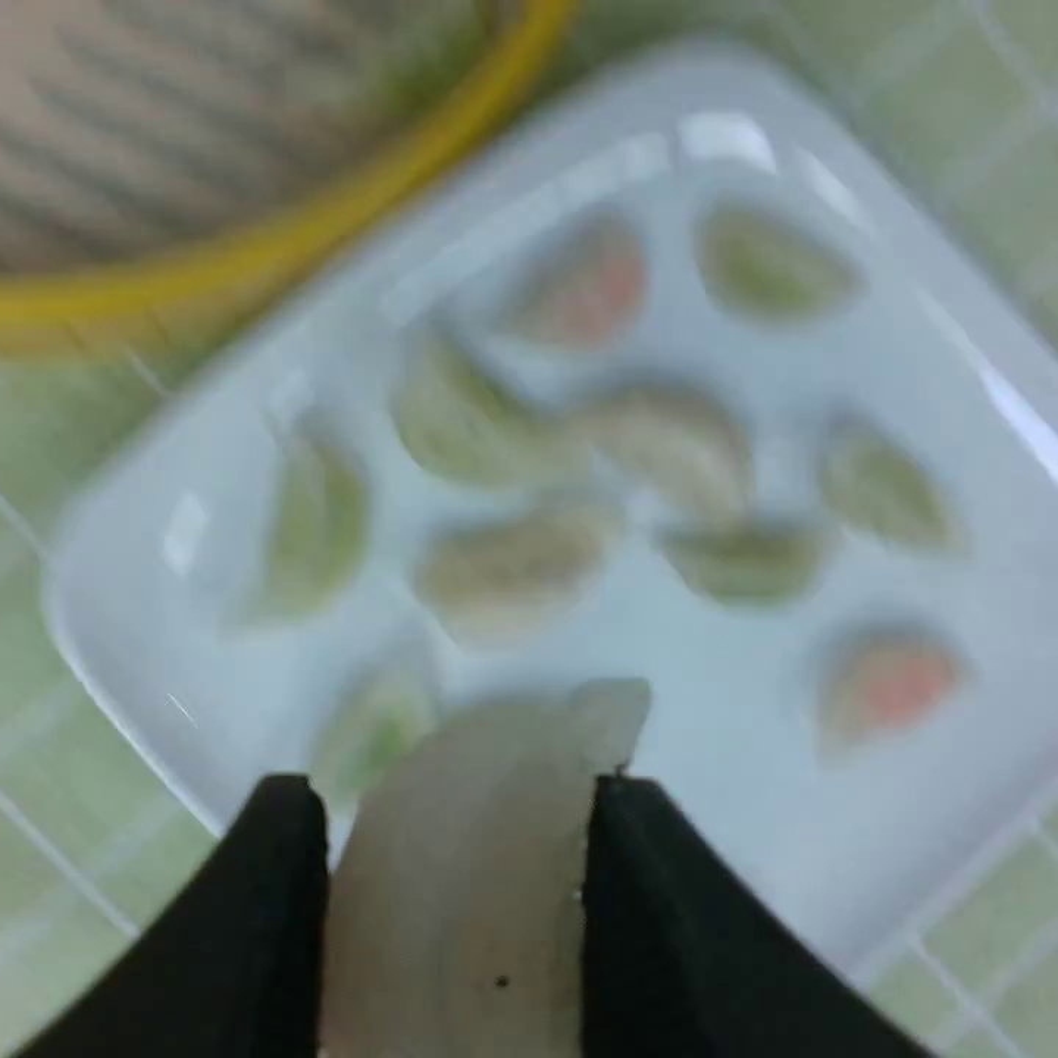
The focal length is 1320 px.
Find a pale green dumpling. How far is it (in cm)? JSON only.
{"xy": [779, 276], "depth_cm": 34.4}
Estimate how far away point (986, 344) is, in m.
0.351
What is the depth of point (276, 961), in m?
0.086
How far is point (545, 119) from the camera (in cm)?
32.9
